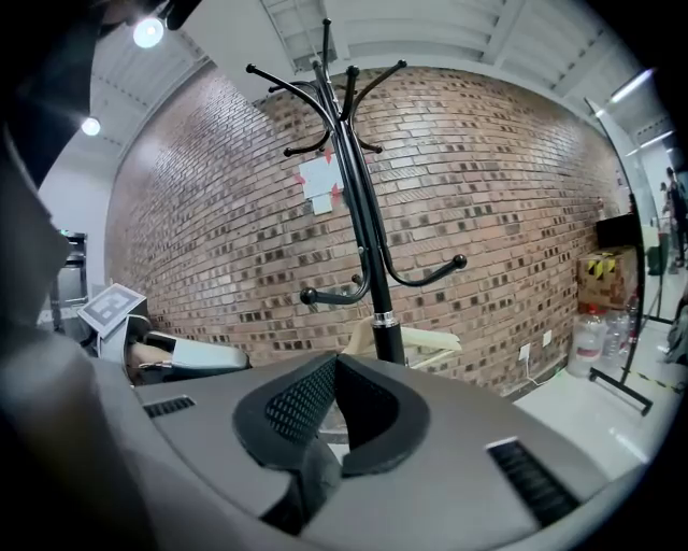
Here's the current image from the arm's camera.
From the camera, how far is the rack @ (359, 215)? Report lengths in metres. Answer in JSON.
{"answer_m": 0.258}
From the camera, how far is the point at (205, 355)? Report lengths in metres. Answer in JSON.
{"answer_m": 0.120}
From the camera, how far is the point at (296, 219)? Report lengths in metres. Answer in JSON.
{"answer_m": 0.757}
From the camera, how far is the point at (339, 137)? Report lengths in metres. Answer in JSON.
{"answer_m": 0.258}
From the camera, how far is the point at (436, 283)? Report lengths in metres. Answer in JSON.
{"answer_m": 0.679}
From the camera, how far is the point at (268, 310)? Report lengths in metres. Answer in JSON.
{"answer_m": 0.798}
